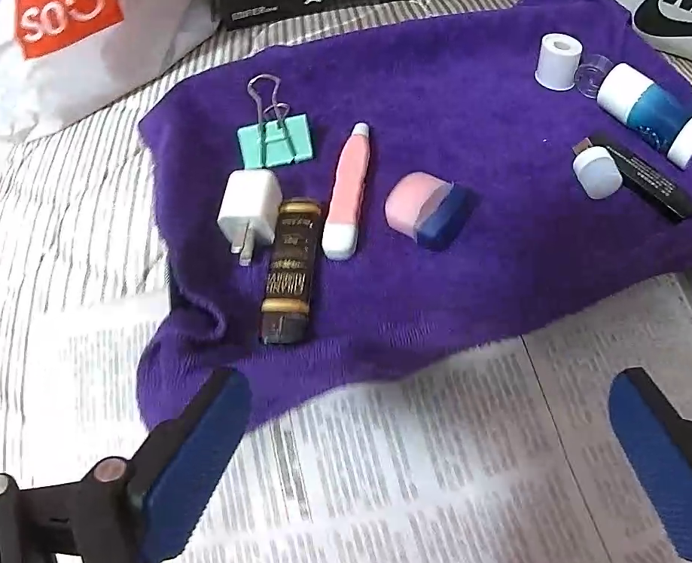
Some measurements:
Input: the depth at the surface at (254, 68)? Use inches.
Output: 10.9 inches
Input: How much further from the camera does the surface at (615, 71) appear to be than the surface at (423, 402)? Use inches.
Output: 1.3 inches
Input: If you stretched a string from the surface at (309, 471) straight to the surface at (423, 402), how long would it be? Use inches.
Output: 2.3 inches
